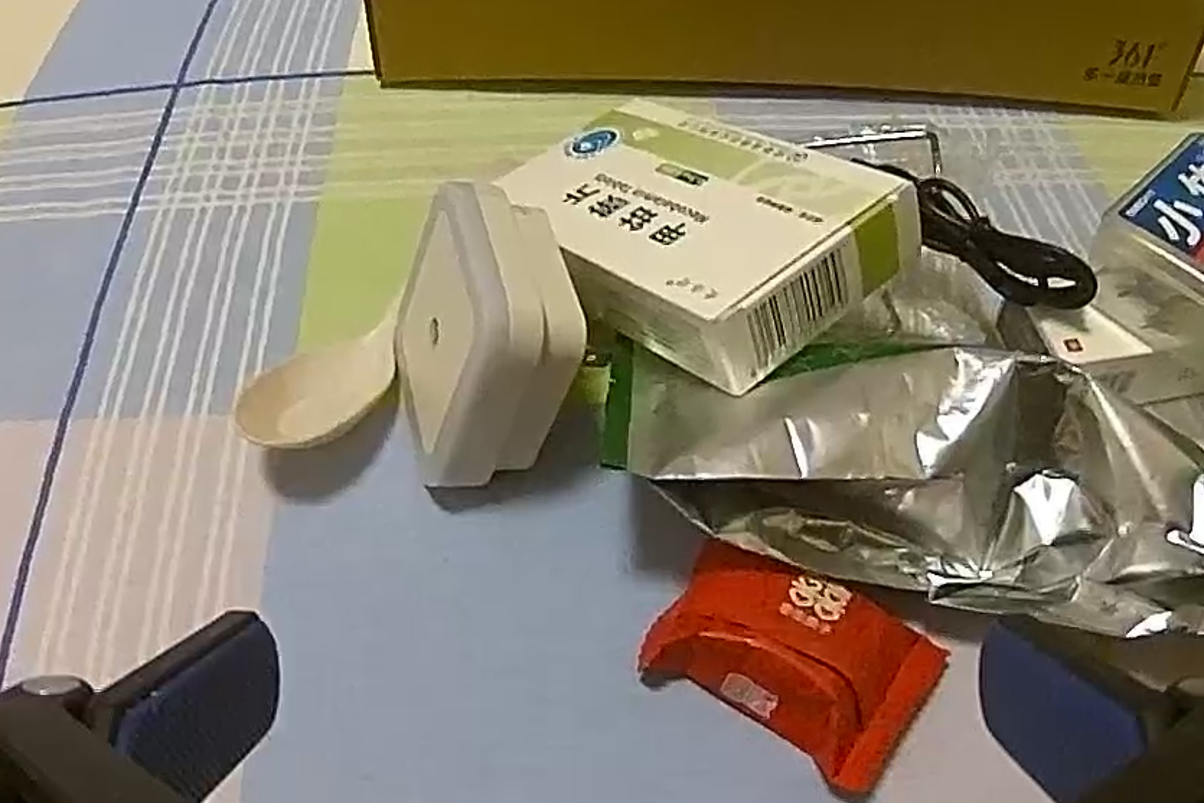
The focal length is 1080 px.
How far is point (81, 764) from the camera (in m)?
0.08
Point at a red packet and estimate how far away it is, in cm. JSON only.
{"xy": [795, 672], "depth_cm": 23.0}
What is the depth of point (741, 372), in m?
0.26
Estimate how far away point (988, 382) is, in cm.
24.9
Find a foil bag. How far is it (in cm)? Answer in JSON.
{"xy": [956, 475], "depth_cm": 24.8}
